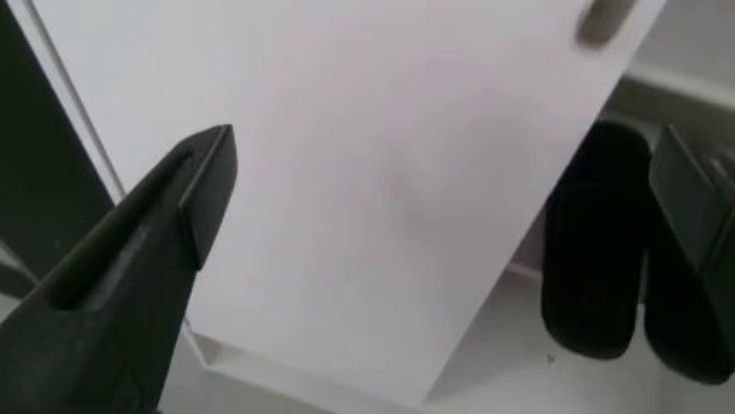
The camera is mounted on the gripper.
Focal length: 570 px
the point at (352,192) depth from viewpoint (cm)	34.1
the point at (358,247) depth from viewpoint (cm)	39.2
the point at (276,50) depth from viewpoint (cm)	26.8
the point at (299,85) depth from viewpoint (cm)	28.2
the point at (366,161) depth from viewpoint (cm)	31.2
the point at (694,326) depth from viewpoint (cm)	38.0
